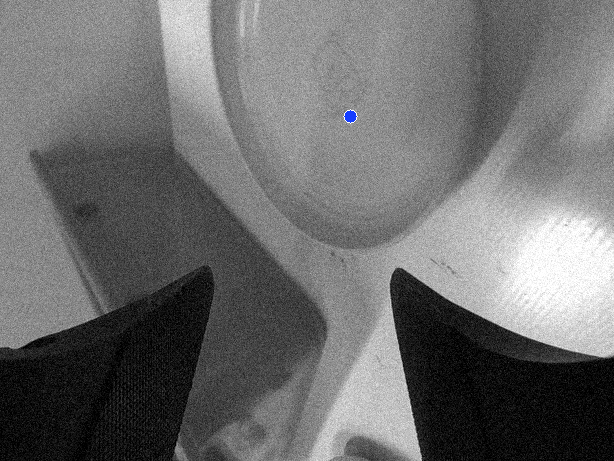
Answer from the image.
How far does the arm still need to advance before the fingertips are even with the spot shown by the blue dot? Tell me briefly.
Looks like 11.0 cm.
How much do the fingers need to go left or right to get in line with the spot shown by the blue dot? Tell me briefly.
About 2.6 cm right, I think.
